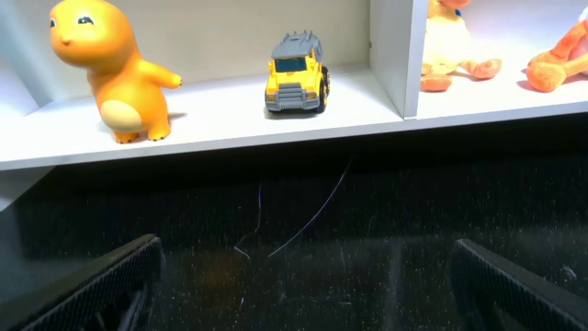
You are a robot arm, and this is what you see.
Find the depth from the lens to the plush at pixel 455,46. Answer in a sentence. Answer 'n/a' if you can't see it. Along the camera's viewing axis, the plush at pixel 455,46 is 322 mm out.
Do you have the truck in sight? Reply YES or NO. YES.
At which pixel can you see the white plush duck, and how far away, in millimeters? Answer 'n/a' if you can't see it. n/a
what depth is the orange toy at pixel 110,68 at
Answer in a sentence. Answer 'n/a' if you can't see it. The z-distance from the camera to the orange toy at pixel 110,68 is 270 mm.
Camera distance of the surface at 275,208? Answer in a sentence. In camera coordinates, the surface at 275,208 has a depth of 355 mm.
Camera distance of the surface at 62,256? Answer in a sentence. The image puts the surface at 62,256 at a depth of 334 mm.
